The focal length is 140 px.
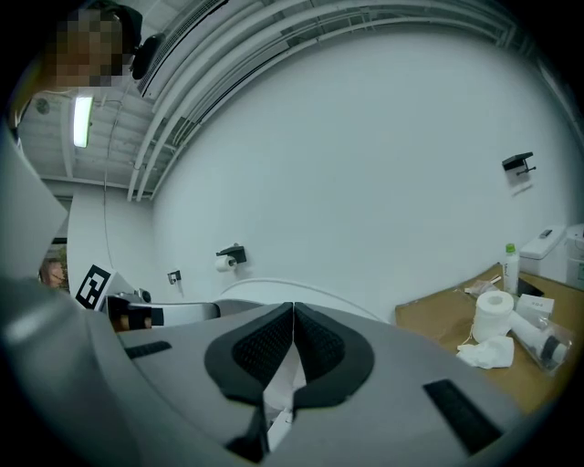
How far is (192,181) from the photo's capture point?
1.115 meters

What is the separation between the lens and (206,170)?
1.006m

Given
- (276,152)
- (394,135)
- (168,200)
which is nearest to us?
(394,135)

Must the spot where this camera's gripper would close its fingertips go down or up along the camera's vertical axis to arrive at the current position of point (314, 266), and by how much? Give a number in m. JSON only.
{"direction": "down", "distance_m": 0.100}

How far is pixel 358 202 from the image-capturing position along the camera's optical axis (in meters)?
0.543

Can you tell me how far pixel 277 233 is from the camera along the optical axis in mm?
705

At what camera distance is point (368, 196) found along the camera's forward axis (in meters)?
0.524

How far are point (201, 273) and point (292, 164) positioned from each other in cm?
110.4

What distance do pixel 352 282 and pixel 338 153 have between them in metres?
0.585

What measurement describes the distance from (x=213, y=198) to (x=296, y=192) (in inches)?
27.13

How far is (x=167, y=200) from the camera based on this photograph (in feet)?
4.699

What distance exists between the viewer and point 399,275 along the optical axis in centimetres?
46.6

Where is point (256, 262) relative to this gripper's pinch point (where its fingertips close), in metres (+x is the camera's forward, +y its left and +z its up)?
(0.656, 0.204, -0.110)

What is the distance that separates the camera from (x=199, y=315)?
0.399 ft

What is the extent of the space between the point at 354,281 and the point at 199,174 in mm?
1442

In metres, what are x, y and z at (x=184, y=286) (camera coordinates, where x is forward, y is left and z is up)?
(1.184, 1.158, -0.566)

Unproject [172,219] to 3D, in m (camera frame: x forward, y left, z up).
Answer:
(1.325, 1.455, 0.172)

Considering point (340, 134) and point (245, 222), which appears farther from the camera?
point (245, 222)

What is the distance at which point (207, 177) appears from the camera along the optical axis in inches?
39.13

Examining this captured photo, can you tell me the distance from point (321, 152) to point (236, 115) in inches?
35.29

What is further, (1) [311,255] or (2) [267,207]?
(2) [267,207]

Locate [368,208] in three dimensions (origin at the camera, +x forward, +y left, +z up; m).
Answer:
(0.526, -0.308, 0.105)

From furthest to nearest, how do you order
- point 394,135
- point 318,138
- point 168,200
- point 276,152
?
point 168,200 > point 276,152 > point 318,138 > point 394,135

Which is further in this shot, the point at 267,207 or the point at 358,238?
the point at 267,207

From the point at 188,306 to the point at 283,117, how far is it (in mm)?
994

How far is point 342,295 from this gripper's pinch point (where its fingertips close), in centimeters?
55.7

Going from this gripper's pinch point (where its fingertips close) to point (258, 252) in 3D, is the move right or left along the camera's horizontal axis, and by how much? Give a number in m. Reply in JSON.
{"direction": "left", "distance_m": 0.190}
